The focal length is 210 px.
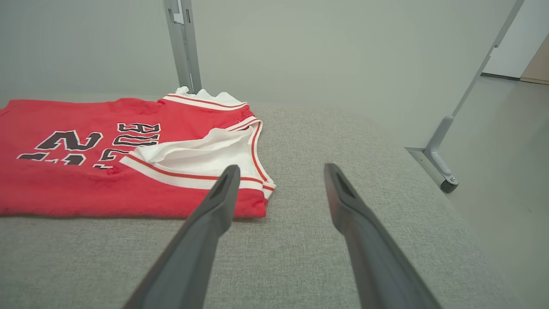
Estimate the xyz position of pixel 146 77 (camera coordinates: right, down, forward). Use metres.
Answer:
(-0.433, -0.261, 0.712)

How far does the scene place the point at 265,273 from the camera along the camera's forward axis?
17.8cm

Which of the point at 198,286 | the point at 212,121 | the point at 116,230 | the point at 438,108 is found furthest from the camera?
the point at 438,108

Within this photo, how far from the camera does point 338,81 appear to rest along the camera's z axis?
73.9cm

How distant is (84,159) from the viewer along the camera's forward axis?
251 mm

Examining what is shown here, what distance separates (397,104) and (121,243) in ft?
2.942

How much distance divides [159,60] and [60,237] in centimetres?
65.4

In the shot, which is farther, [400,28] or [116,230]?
[400,28]

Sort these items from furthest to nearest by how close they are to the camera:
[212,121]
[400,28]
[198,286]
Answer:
[400,28], [212,121], [198,286]

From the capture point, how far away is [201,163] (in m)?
0.246

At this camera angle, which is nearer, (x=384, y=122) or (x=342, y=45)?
(x=342, y=45)

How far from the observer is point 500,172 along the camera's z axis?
96.1 cm

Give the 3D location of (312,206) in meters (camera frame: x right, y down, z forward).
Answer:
(0.044, 0.058, 0.234)

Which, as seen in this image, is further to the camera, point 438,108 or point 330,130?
point 438,108

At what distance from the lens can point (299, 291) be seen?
171mm

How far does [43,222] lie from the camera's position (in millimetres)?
188

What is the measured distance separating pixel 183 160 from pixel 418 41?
0.794 meters

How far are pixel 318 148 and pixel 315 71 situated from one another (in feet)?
1.592

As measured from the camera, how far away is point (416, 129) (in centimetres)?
86.1

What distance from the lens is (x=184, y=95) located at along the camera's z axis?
1.285ft

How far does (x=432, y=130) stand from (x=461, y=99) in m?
0.151

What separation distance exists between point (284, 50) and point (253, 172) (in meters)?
0.557

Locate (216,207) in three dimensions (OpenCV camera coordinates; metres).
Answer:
(-0.021, 0.020, 0.078)
